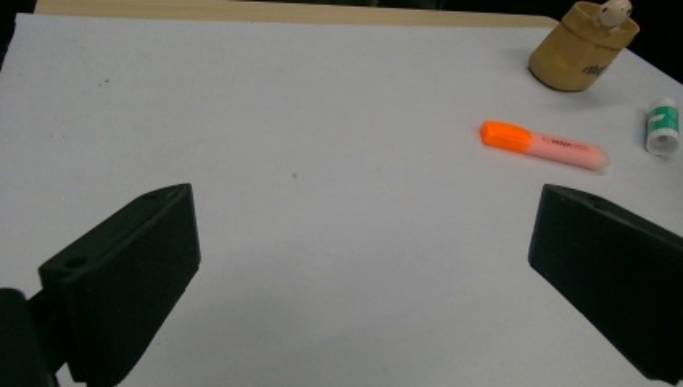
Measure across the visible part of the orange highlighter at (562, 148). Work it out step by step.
Physical span ≈ 12.2 cm
Edge pixels: (480, 129), (607, 159)
Span in the image = √((607 - 480)² + (159 - 129)²) = 130 px
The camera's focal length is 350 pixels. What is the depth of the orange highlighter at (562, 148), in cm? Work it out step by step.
Distance from the camera = focal length × physical span / span in the image = 350 × 12.2 / 130 = 32.8 cm
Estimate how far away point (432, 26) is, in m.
0.465
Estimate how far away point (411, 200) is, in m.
0.256
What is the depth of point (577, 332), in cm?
21.4
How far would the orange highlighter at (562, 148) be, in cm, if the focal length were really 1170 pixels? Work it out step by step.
Distance from the camera = focal length × physical span / span in the image = 1170 × 12.2 / 130 = 109.8 cm
